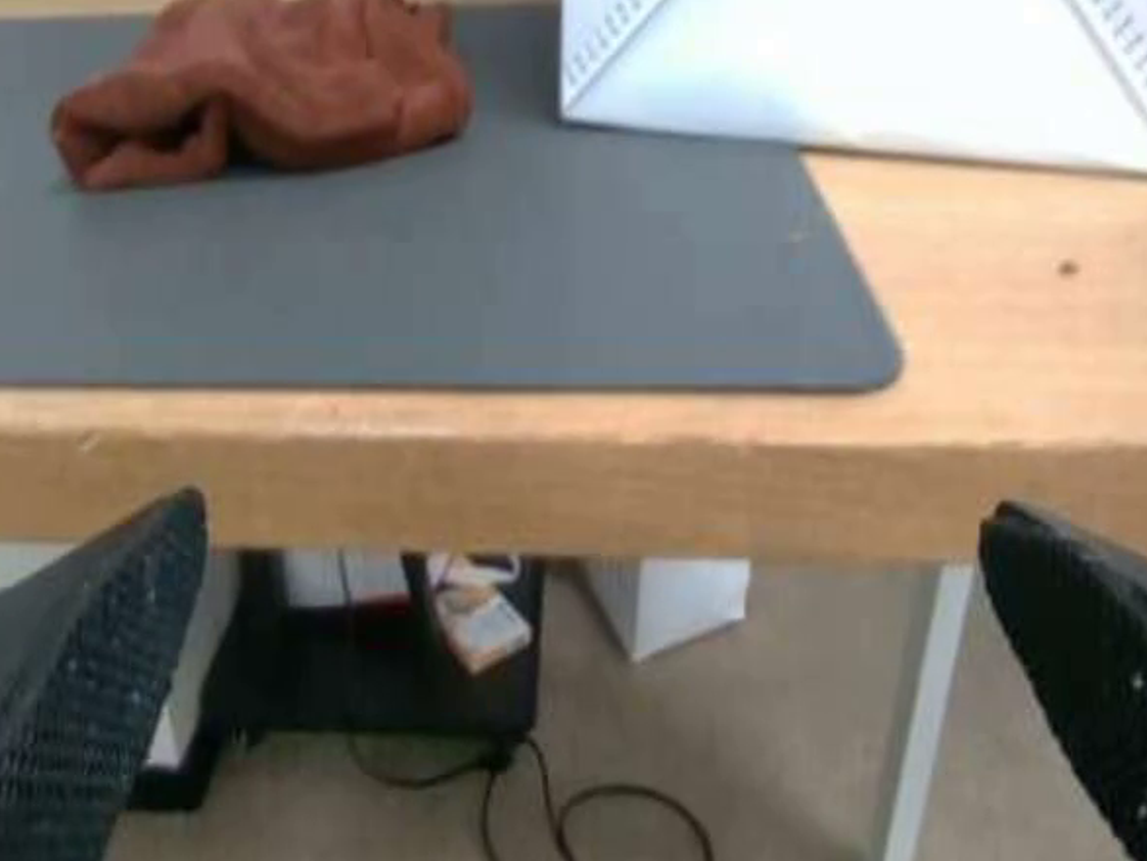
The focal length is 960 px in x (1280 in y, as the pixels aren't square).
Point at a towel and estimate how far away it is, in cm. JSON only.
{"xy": [265, 83], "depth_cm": 30.4}
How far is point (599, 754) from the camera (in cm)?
121.5
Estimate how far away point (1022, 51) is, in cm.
29.5
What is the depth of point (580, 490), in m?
0.189
